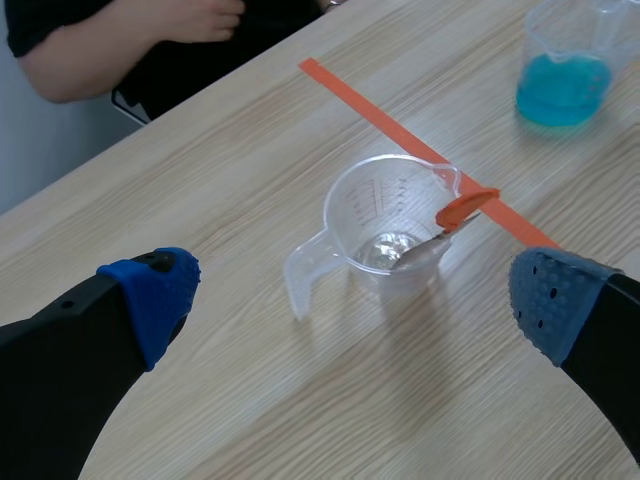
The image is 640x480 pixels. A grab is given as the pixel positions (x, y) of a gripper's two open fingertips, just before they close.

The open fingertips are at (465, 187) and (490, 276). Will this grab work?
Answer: No

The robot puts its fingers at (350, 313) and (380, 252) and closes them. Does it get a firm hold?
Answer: Yes

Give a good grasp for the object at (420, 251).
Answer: [[391, 153], [458, 241]]

